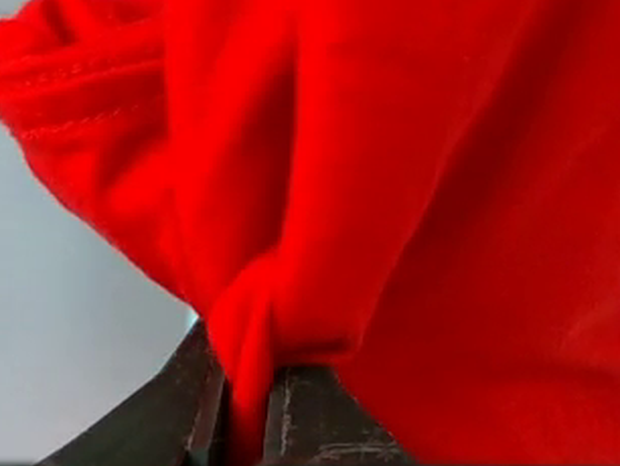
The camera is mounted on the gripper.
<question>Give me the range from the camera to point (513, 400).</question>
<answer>Its depth is about 158 mm.</answer>
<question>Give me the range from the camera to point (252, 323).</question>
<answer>Its depth is about 110 mm.</answer>
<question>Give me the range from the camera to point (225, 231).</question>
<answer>Its depth is about 118 mm.</answer>
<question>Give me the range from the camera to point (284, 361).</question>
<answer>Its depth is about 113 mm.</answer>
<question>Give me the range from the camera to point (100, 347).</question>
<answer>Its depth is about 480 mm.</answer>
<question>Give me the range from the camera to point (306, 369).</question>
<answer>Its depth is about 111 mm.</answer>
